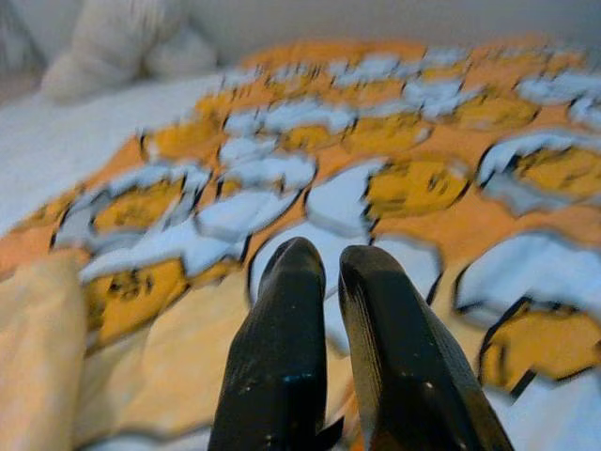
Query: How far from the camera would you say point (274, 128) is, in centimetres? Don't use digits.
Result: sixty-five centimetres
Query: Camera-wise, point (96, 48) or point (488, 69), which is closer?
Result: point (488, 69)
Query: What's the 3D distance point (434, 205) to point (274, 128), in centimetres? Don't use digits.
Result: thirty-four centimetres
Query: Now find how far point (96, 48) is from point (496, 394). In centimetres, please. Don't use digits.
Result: one hundred seventeen centimetres
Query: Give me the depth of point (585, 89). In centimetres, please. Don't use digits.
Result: sixty centimetres
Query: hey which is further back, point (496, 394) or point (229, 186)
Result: point (229, 186)
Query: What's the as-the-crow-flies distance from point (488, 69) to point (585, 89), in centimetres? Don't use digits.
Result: nineteen centimetres
